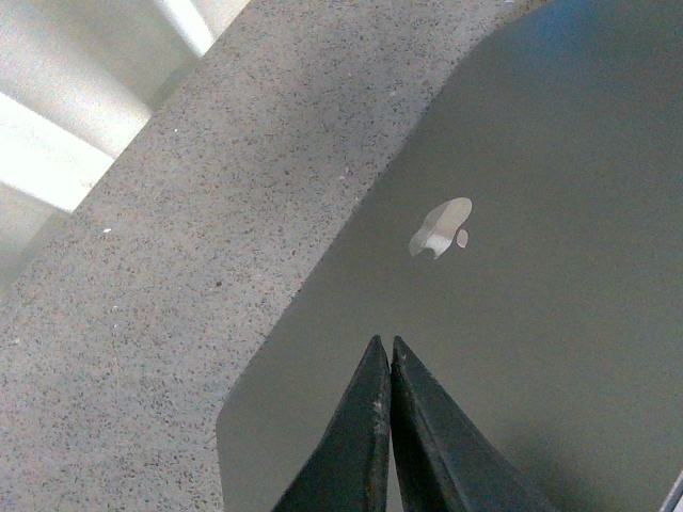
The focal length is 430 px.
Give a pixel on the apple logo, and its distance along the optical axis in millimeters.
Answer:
(440, 228), 257 millimeters

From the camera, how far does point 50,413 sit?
30.1 centimetres

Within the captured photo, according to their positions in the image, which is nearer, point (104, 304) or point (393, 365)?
point (393, 365)

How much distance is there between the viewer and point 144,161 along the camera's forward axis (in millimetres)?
350

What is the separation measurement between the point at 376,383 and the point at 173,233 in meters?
0.277

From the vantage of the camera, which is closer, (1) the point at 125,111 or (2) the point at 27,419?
(2) the point at 27,419

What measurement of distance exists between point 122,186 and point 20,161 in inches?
2.69

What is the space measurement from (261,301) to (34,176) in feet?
0.673

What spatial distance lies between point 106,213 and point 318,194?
18.4cm

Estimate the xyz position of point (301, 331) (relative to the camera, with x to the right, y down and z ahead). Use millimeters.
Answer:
(-24, 42, 263)

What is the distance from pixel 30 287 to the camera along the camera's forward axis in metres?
0.343

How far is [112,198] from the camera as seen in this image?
34.8 centimetres

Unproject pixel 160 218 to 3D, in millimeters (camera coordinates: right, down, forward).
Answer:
(-139, -35, 328)

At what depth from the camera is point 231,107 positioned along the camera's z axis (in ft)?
1.122

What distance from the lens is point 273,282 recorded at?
28.4 centimetres

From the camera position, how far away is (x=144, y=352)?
29.4 cm

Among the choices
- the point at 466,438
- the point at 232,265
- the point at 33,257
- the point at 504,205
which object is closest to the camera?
the point at 466,438

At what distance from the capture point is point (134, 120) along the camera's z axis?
1.158 ft
